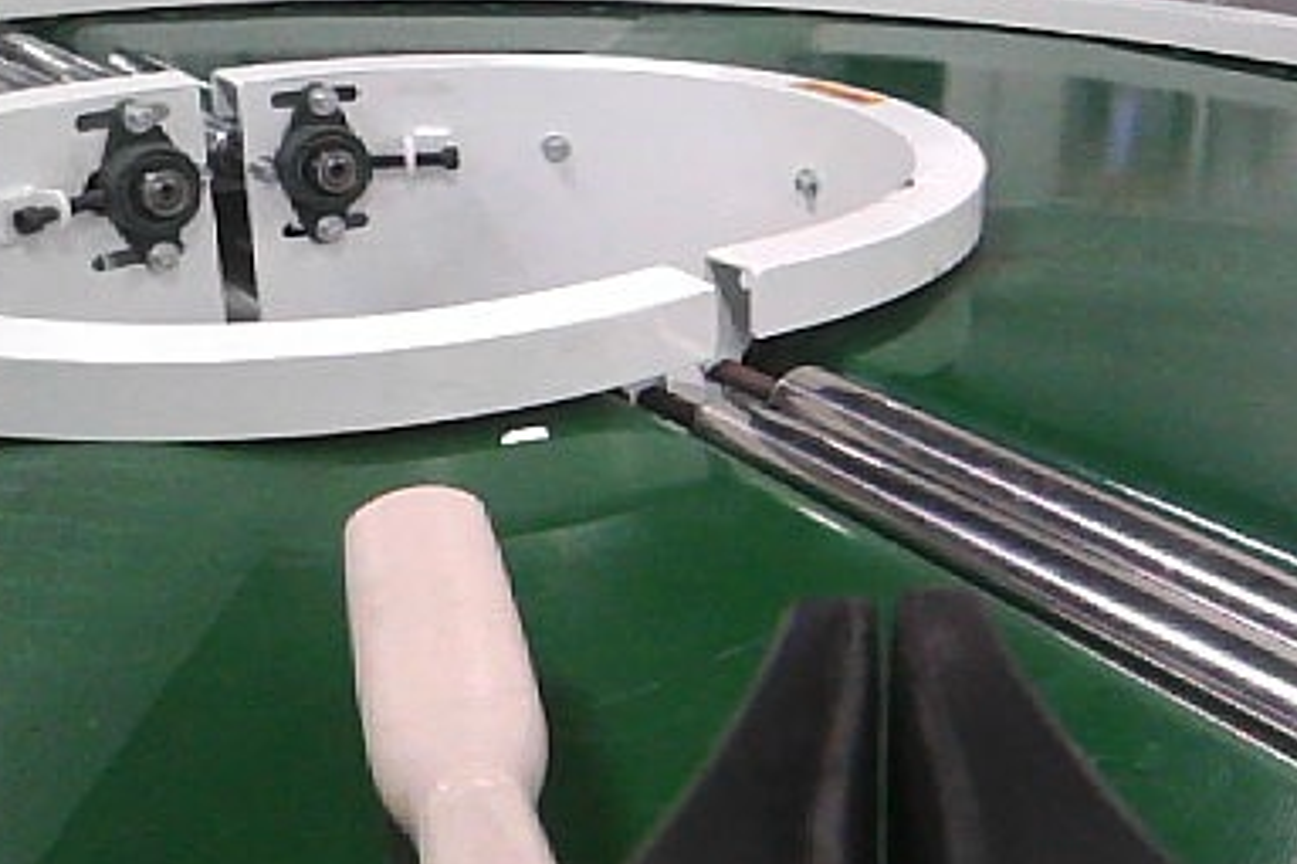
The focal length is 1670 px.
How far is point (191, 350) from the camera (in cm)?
61.2
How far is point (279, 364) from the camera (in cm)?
61.0
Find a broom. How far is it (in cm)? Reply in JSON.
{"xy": [452, 713], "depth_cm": 35.4}
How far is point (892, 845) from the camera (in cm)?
10.7
